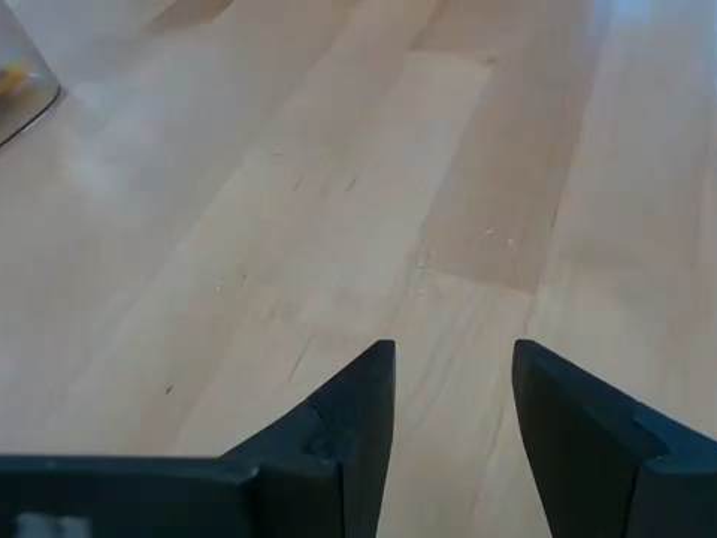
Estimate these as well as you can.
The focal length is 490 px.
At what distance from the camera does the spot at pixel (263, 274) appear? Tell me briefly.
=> The spot at pixel (263, 274) sits 19.0 centimeters from the camera.
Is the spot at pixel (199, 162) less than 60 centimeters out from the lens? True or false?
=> True
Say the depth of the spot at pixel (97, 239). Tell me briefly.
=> The spot at pixel (97, 239) appears at a camera distance of 22.1 centimeters.
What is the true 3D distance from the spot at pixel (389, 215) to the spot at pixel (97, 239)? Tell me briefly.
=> The distance from the spot at pixel (389, 215) to the spot at pixel (97, 239) is 12.8 centimeters.
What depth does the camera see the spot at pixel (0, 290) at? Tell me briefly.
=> Measured from the camera, the spot at pixel (0, 290) is 21.5 centimeters away.
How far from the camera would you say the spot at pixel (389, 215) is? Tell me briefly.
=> Along the camera's viewing axis, the spot at pixel (389, 215) is 19.4 centimeters out.
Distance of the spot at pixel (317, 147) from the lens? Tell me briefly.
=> The spot at pixel (317, 147) lies at roughly 22.7 centimeters from the camera.
